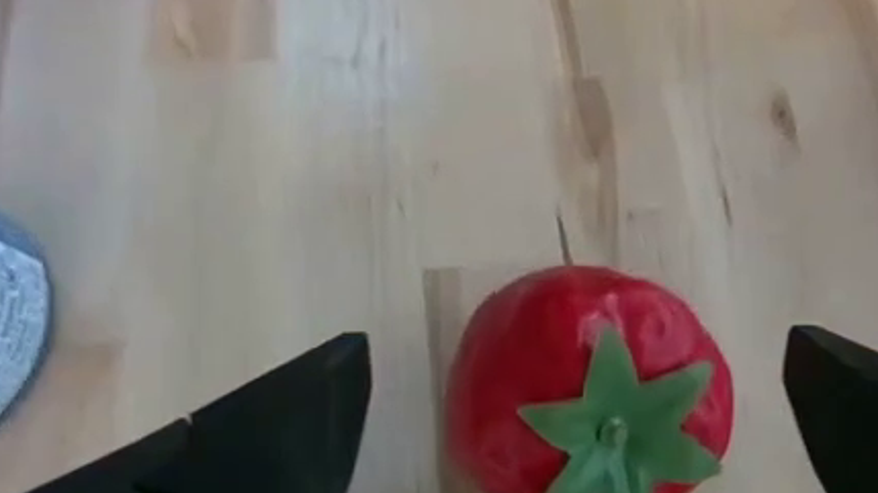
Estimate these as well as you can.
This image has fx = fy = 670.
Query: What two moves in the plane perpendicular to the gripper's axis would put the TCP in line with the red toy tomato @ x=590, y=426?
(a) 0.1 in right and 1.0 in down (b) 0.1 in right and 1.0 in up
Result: (a) 0.1 in right and 1.0 in down
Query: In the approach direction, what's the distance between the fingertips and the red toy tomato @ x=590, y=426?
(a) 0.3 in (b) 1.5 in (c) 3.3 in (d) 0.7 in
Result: (d) 0.7 in
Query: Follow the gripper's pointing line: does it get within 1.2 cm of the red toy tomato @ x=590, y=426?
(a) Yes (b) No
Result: (b) No
